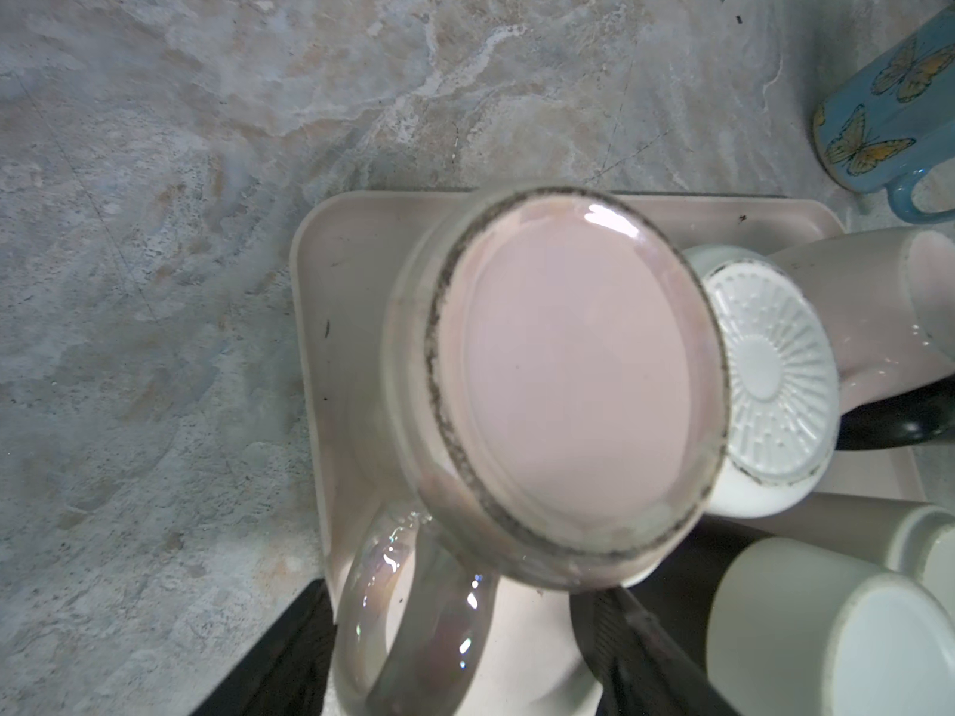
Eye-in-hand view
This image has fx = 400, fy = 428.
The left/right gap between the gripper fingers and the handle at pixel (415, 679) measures 0.9 cm to the left.
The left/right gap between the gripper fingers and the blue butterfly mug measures 30.2 cm to the right.
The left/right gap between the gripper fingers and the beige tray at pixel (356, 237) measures 4.8 cm to the left.
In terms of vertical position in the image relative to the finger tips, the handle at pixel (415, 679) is further down.
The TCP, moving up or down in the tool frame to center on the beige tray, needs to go 5.4 cm up.
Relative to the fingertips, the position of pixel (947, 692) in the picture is lower.
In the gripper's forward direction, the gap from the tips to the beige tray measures 13.6 cm.
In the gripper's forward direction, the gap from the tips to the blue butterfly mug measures 25.6 cm.
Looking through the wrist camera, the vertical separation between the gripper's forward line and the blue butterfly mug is 10.4 cm up.
